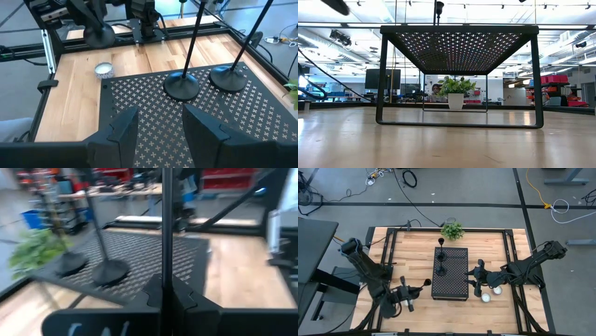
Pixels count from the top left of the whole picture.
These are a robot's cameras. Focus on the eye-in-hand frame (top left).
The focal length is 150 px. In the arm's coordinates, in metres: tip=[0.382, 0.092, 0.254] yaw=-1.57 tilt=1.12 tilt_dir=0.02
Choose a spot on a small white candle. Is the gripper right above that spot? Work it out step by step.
Small white candle: pixel (103, 70)
Going straight down, the gripper lands at: (159, 164)
Gap right in the picture ≈ -0.166 m
Gap up in the picture ≈ 0.309 m
Picture right, in the arm's axes = (cos(yaw), sin(yaw)) = (cos(-1.57), sin(-1.57)) = (0.001, -1.000)
Picture up, in the arm's axes = (-sin(yaw), cos(yaw)) = (1.000, 0.001)
Move = gap right × picture right + gap up × picture up = -0.166 × (0.001, -1.000) + 0.309 × (1.000, 0.001) = (0.309, 0.166) m
Target = tip + move = (0.382, 0.092) + (0.309, 0.166) = (0.691, 0.258) m
Length of the move = √(0.309² + 0.166²) = 0.351 m
Lined up (within 0.02 m)? 0.351 ≥ 0.02, so no
